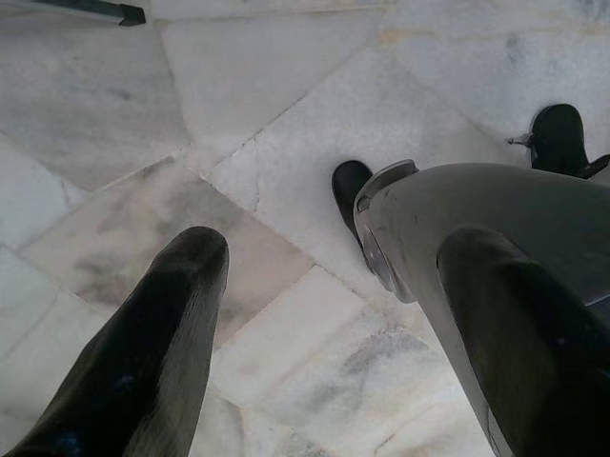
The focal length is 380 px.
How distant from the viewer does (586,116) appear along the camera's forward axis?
22.41 inches

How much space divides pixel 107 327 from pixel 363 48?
57.5cm

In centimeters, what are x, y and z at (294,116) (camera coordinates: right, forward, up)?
(-2.3, 57.3, 17.0)

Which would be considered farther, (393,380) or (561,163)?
(393,380)

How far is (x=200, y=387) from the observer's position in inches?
3.20

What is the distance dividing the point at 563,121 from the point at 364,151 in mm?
299

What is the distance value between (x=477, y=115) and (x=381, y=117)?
144 mm

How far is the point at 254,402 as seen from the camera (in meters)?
0.679

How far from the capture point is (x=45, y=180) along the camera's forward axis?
23.67 inches

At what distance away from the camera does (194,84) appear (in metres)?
0.563

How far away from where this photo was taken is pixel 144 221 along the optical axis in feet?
2.004

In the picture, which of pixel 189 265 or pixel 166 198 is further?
pixel 166 198

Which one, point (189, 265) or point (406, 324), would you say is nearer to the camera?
point (189, 265)

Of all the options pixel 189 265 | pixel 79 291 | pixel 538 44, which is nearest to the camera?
pixel 189 265

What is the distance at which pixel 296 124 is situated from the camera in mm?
576

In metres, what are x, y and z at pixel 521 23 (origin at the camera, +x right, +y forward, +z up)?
(0.300, 0.545, 0.295)

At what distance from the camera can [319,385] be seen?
66.7 cm

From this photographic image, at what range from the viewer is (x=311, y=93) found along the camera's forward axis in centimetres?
56.6

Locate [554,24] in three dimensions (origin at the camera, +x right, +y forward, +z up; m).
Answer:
(0.346, 0.545, 0.293)

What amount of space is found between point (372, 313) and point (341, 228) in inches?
6.04

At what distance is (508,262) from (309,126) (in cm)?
52.6

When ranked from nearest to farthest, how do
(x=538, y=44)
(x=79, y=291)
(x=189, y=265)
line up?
(x=189, y=265) → (x=538, y=44) → (x=79, y=291)

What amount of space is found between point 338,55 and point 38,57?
443 millimetres
